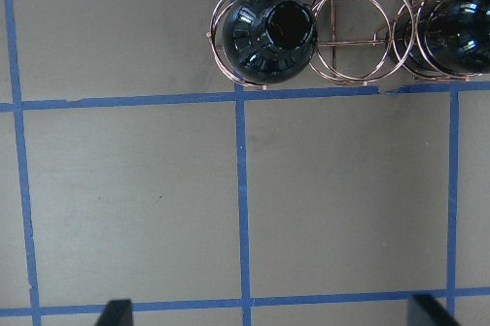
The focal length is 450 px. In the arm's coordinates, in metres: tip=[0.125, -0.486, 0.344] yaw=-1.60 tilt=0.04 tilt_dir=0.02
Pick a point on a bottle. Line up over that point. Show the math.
Bottle: at (480, 27)
Where the gripper would land: (246, 176)
Offset right in the picture ≈ 0.163 m
Offset up in the picture ≈ 0.128 m
Picture right, in the arm's axes = (cos(yaw), sin(yaw)) = (cos(-1.60), sin(-1.60)) = (-0.029, -1.000)
Picture up, in the arm's axes = (-sin(yaw), cos(yaw)) = (1.000, -0.029)
Move = offset right × picture right + offset up × picture up = 0.163 × (-0.029, -1.000) + 0.128 × (1.000, -0.029) = (0.123, -0.167) m
Target = tip + move = (0.125, -0.486) + (0.123, -0.167) = (0.248, -0.653) m
Distance to move = √(0.123² + (-0.167)²) = 0.207 m
Lined up to begin with (within 0.02 m)? 0.207 ≥ 0.02, so no
